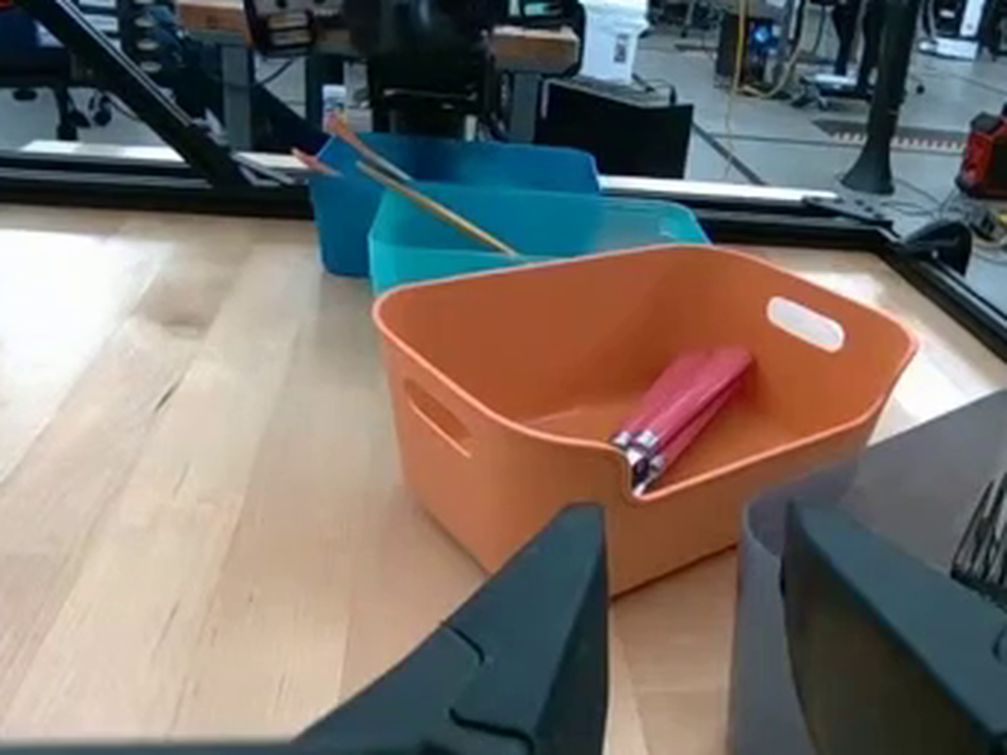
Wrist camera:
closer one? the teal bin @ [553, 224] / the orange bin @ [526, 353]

orange bin

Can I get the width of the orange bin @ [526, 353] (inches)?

8.3

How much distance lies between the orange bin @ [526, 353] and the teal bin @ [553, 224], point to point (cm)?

17.8

